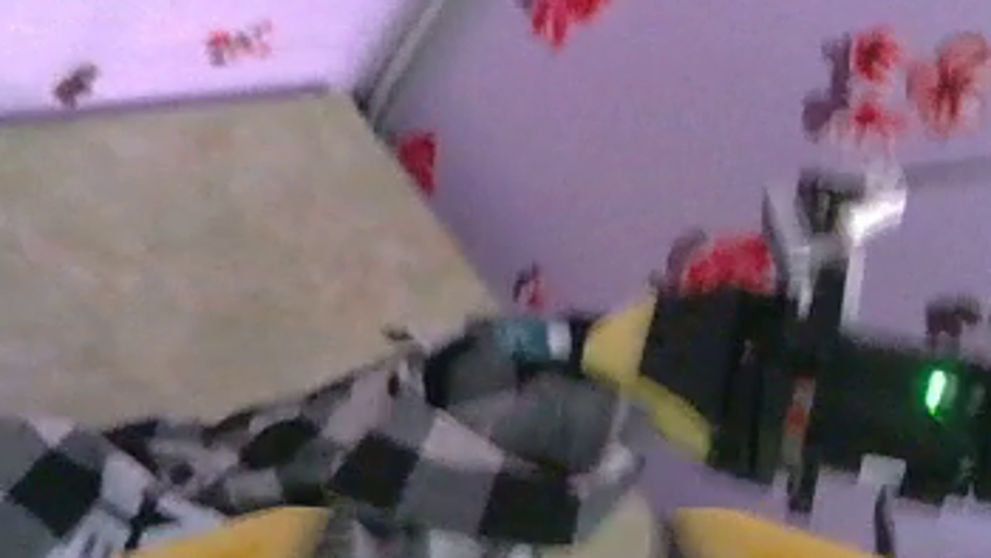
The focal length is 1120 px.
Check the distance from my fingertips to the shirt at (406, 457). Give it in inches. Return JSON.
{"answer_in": 14.9}

